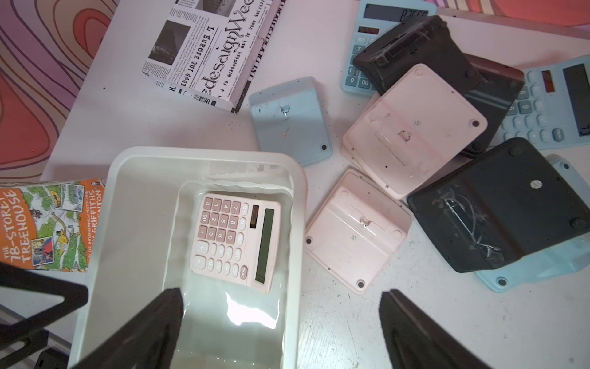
I need to know which is nearer the camera, the point at (x=104, y=308) or the point at (x=395, y=197).
the point at (x=104, y=308)

Estimate the distance from the camera to the point at (x=310, y=216). In inches, please.
13.2 inches

At what distance from the camera does the point at (x=479, y=131) appear (inches)?
10.4 inches

Q: distance between the point at (x=395, y=197) and the point at (x=383, y=25) (inches)?
10.7 inches

What's the distance to the point at (x=139, y=192) from the camera position (inches)?
10.2 inches

